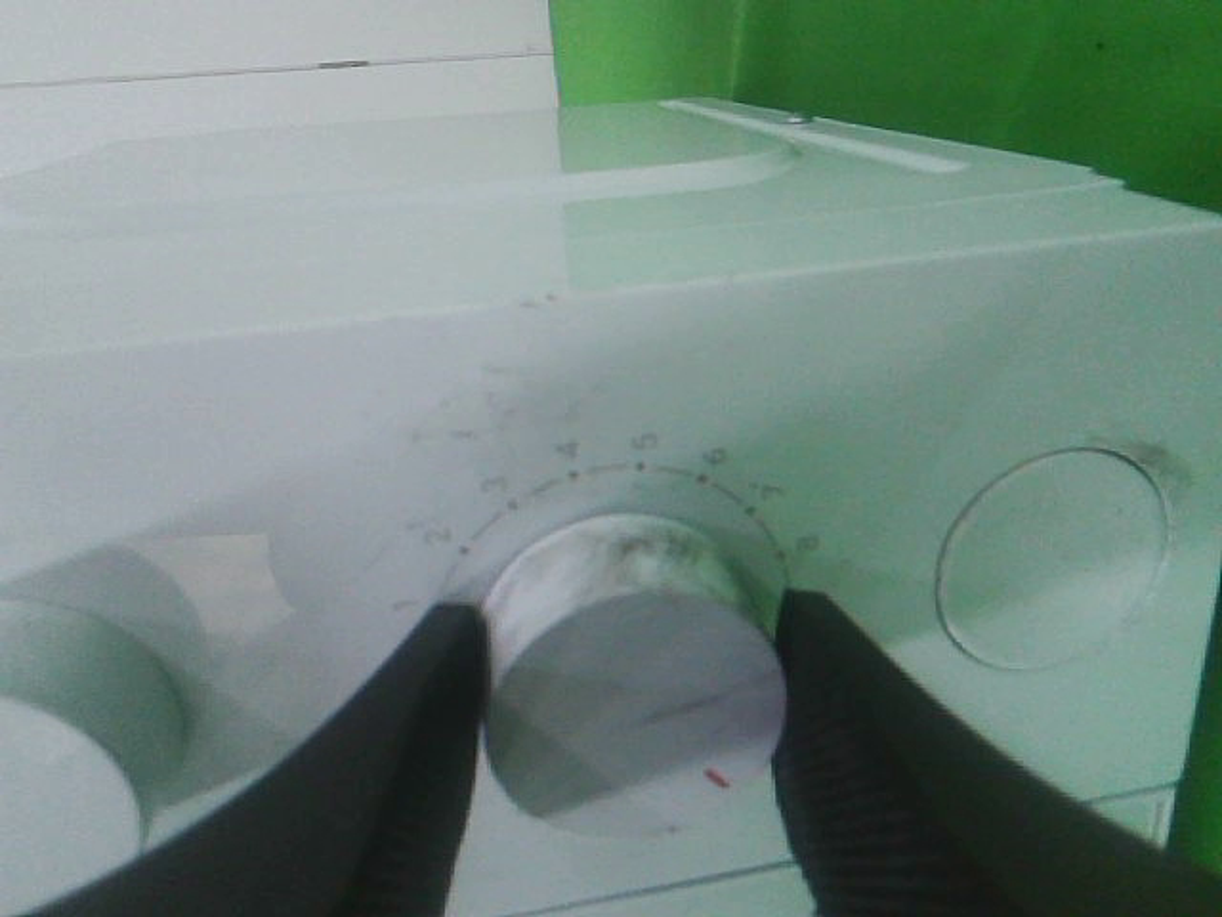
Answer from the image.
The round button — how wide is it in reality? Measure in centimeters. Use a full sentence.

To grasp the round button, the gripper must open about 3.5 centimetres.

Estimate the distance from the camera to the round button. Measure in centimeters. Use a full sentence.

The round button sits 13.5 centimetres from the camera.

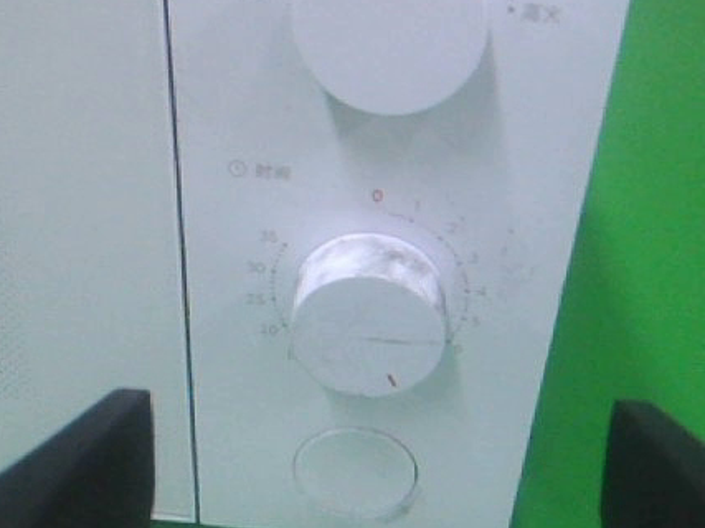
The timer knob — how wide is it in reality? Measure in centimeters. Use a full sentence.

To grasp the timer knob, the gripper must open about 3.5 centimetres.

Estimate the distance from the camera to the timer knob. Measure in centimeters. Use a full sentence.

The timer knob sits 18.8 centimetres from the camera.

